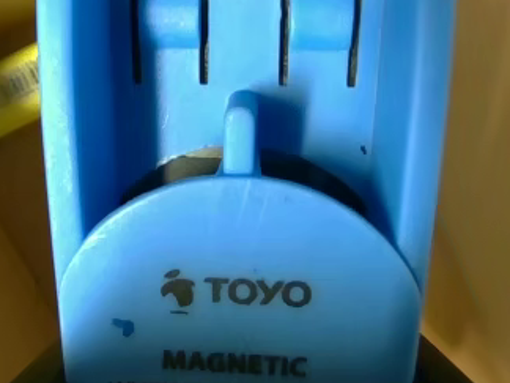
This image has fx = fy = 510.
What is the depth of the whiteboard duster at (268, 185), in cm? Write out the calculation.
Actual span: about 5.0 cm
Edge pixels: (48, 185), (436, 185)
Span in the image = 436 - 48 = 388 px
Depth = focal length * actual span / span in the image = 510 * 5.0 / 388 = 6.6 cm
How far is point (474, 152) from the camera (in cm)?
21.3
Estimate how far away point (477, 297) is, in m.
0.223
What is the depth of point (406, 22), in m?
0.064
